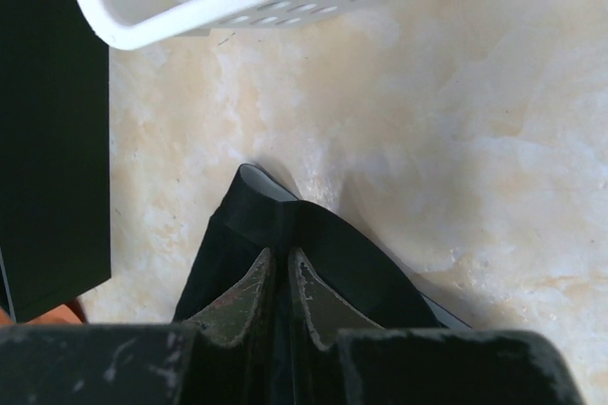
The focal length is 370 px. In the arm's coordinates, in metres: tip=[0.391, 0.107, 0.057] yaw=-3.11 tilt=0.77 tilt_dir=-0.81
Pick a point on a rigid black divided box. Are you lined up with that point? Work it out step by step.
Rigid black divided box: pixel (23, 58)
Spot straight below the gripper: (316, 233)
Error right in the image ~ -0.154 m
Error up in the image ~ 0.078 m
Image right, in the arm's axes = (cos(yaw), sin(yaw)) = (cos(-3.11), sin(-3.11)) = (-1.000, -0.032)
Image up, in the arm's axes = (-sin(yaw), cos(yaw)) = (0.032, -1.000)
Move = error right * image right + error up * image up = -0.154 * (-1.000, -0.032) + 0.078 * (0.032, -1.000) = (0.156, -0.073) m
Target = tip + move = (0.391, 0.107) + (0.156, -0.073) = (0.547, 0.034) m
Length of the move = sqrt(0.156**2 + (-0.073)**2) = 0.172 m
Lined up (within 0.02 m)? 0.172 >= 0.02, so no
